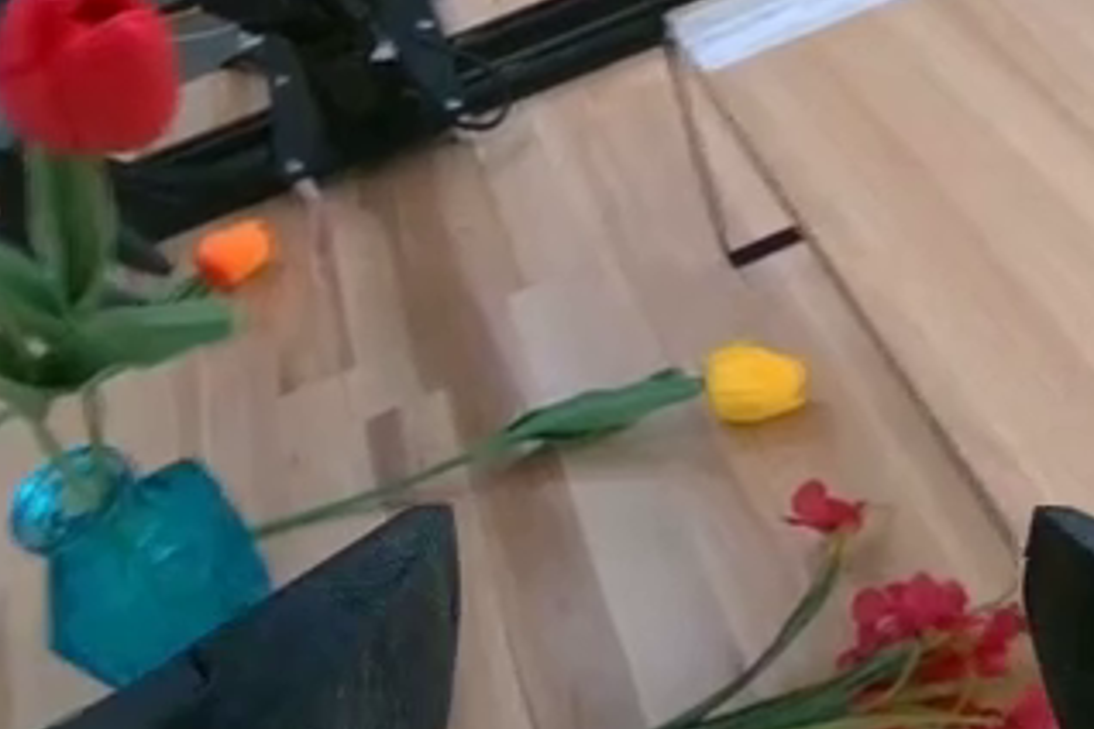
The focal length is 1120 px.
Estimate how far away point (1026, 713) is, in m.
0.35
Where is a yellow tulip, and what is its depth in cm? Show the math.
Location: (751, 376)
Edge pixels: (706, 383), (806, 383)
Apparent size = 806 − 706 = 100 px
Real size ≈ 4.4 cm
Depth = focal length × real size / apparent size = 1120 × 4.4 / 100 = 49.3 cm
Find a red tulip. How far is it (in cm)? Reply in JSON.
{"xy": [87, 77], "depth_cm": 20.6}
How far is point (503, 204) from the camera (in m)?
0.66
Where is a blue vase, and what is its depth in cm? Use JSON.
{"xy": [156, 558], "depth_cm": 41.3}
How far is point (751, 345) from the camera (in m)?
0.54
